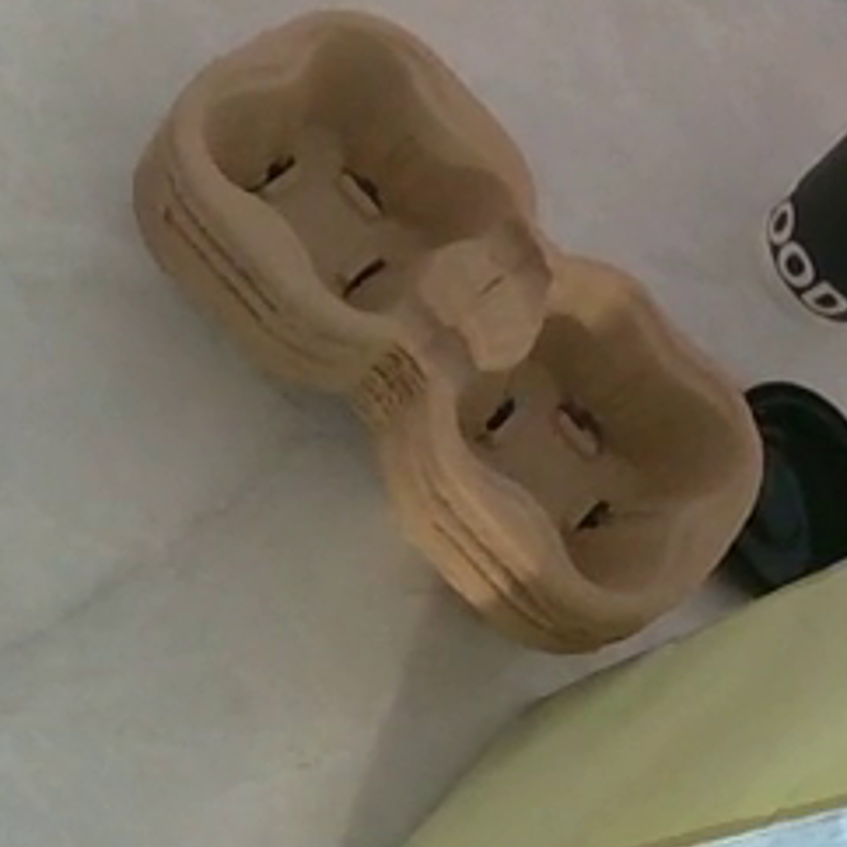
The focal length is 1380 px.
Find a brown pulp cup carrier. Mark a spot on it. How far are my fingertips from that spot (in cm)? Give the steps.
Where the fingertips would meet: at (632, 745), depth ≈ 9.3 cm
Brown pulp cup carrier: at (334, 201), depth ≈ 45.7 cm
Ahead = object depth - fingertip depth = 45.7 - 9.3 = 36.4 cm
Right of the fingertips ≈ -9.6 cm
Down from the fingertips ≈ -4.3 cm
Straight-line distance = sqrt(ahead^2 + right^2 + down^2) = sqrt(36.4^2 + (-9.6)^2 + (-4.3)^2) = 37.9 cm
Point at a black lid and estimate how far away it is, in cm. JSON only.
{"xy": [824, 509], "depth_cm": 55.0}
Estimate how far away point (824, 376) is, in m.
0.61
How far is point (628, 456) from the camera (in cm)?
46.3
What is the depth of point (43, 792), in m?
0.36
